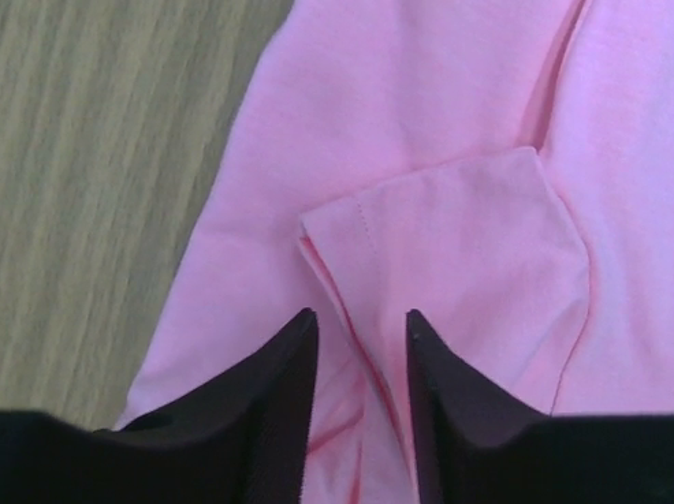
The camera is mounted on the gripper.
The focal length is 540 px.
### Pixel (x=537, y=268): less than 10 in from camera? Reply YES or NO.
YES

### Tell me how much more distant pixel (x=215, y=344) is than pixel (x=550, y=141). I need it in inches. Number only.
1.0

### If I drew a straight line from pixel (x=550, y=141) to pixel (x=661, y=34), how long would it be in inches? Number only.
1.9

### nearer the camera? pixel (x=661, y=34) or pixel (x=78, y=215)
pixel (x=661, y=34)

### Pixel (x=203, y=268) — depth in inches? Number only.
7.1

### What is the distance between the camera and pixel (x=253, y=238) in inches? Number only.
6.9

